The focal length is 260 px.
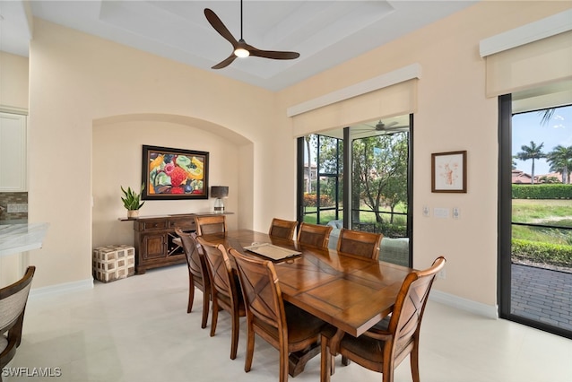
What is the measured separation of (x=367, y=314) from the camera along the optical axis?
1313mm

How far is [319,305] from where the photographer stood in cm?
141

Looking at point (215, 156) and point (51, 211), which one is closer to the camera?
point (51, 211)

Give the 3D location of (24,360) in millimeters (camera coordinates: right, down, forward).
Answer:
(-2033, 1315, 2024)

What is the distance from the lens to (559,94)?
253 centimetres

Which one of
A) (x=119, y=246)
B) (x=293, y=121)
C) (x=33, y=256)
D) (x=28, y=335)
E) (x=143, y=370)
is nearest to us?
(x=143, y=370)

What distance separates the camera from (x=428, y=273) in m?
1.36

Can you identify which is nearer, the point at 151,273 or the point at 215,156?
the point at 151,273

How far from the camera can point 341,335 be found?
1.54 meters

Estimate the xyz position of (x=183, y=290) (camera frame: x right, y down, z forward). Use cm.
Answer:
(-136, 132, 346)

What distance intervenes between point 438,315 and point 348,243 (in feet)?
4.27

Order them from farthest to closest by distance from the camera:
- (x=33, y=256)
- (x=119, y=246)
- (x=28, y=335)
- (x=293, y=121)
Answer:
(x=293, y=121), (x=119, y=246), (x=33, y=256), (x=28, y=335)

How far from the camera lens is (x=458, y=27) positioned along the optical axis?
2.96 meters

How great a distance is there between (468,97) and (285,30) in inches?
106

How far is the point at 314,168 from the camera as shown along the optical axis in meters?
5.02

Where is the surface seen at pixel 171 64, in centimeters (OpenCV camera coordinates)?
(-183, -203, 418)

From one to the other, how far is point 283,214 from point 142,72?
11.0ft

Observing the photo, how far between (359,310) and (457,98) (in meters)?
2.80

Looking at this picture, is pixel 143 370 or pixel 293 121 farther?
pixel 293 121

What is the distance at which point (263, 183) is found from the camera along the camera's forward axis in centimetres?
540

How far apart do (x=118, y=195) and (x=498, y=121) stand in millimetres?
5217

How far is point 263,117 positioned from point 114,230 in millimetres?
3366

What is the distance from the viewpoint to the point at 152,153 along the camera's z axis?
4517 mm
